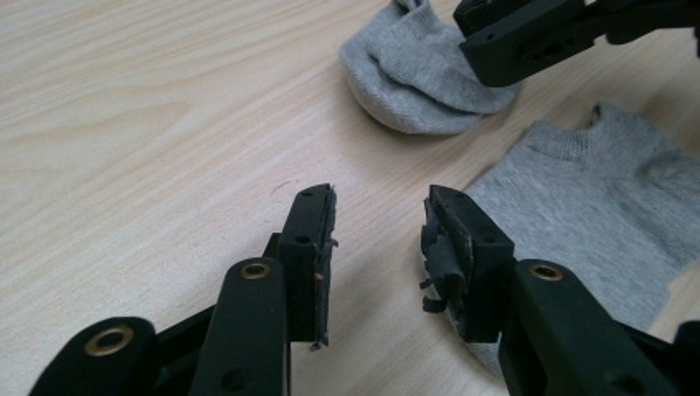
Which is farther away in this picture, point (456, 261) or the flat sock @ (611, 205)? flat sock @ (611, 205)
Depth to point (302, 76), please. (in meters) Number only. 0.175
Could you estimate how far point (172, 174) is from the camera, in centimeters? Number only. 14.1
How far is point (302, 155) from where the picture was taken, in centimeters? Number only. 15.2
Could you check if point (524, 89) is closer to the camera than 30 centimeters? Yes.
